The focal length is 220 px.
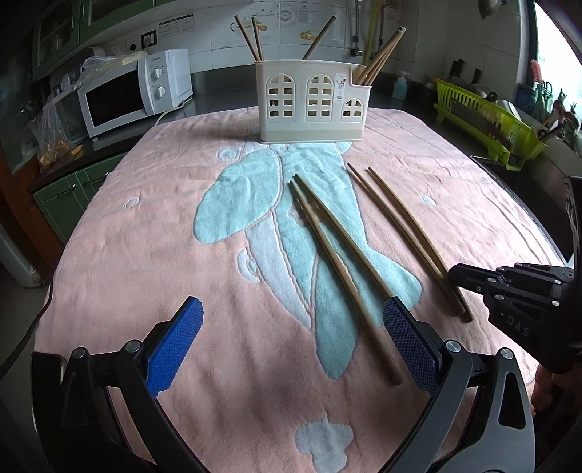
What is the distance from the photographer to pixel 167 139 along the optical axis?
1.317 feet

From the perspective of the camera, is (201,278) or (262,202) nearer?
(201,278)

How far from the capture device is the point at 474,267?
5.59 inches

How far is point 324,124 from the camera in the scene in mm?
342

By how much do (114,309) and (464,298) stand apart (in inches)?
12.49

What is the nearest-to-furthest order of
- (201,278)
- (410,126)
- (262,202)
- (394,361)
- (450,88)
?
(394,361) < (201,278) < (262,202) < (410,126) < (450,88)

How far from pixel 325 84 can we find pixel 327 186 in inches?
6.95

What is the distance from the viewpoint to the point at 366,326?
15.1 cm

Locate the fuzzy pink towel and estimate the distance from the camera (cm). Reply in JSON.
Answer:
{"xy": [145, 247], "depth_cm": 19.5}

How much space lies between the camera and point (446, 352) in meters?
0.061

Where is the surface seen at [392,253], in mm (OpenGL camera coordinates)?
(95, -18, -199)

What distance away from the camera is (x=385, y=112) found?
0.559m

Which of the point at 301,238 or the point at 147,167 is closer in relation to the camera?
the point at 301,238

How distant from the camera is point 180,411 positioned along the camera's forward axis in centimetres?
10.0

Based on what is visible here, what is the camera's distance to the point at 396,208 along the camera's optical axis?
0.805ft

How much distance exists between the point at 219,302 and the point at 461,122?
903 mm

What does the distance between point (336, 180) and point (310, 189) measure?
1.67 inches

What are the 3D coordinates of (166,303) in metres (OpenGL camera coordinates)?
(-0.104, -0.056, -0.156)
